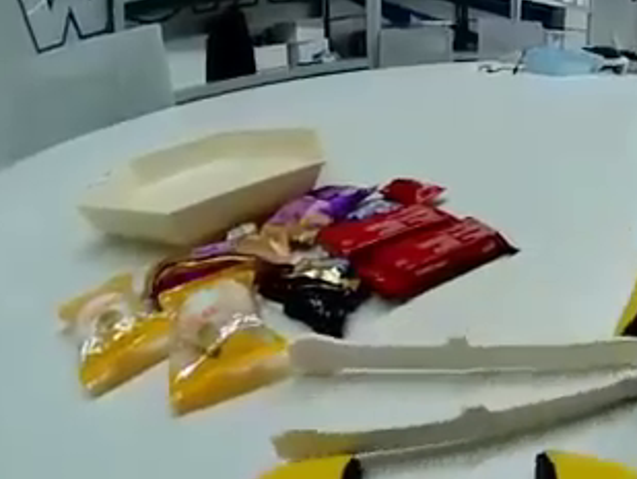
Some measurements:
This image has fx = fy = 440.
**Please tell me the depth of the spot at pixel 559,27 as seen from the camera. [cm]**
366 cm

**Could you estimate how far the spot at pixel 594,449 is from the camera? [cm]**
11 cm

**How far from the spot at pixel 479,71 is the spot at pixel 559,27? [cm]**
363 cm

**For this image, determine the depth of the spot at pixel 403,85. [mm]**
923 mm

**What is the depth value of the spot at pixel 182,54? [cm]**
227 cm

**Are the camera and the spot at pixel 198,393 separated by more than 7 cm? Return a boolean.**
true

